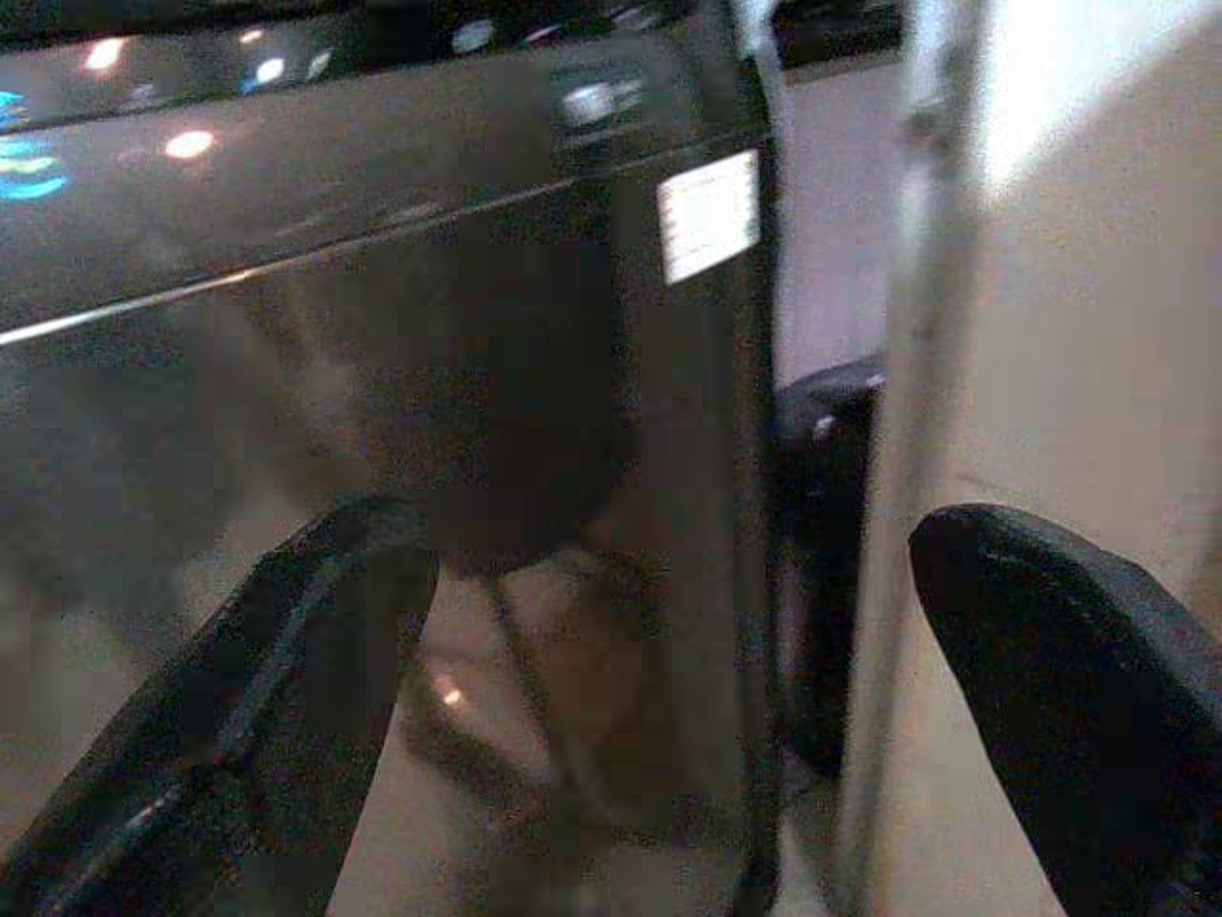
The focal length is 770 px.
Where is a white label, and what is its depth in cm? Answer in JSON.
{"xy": [707, 216], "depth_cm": 37.6}
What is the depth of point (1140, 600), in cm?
6.8
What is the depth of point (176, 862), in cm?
5.5
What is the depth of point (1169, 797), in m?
0.06
